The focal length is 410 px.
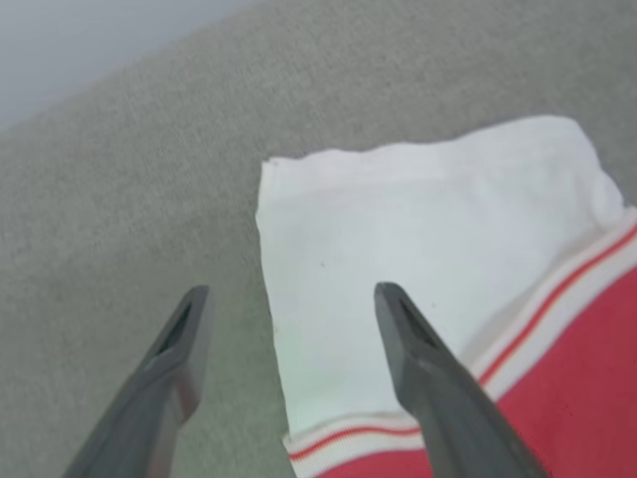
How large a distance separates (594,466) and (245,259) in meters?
0.179

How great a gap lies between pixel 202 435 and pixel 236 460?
0.020 metres

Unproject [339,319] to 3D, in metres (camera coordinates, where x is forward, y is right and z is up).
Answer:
(0.197, 0.009, -0.038)

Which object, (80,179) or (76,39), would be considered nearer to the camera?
(80,179)

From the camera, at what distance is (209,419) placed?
0.190 metres

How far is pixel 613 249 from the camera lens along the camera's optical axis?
0.641 feet

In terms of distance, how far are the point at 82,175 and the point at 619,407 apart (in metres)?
0.296

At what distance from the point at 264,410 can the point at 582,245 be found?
0.559 feet

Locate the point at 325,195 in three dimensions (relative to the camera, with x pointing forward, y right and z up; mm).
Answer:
(216, 3, 23)

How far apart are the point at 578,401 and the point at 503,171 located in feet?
0.366

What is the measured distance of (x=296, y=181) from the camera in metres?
0.220

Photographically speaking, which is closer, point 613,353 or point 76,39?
point 613,353

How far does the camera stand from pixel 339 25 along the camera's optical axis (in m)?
0.244

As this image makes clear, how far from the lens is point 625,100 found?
0.721ft

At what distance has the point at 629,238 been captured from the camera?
196 millimetres

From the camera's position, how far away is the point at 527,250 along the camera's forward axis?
0.656 feet

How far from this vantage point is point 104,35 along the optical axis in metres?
0.320

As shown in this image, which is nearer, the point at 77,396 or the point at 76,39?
the point at 77,396

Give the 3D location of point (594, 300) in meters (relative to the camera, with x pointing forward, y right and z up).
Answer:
(0.188, 0.124, -0.028)

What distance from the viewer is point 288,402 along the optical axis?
0.619 ft

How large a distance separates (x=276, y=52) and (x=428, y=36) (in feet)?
0.296
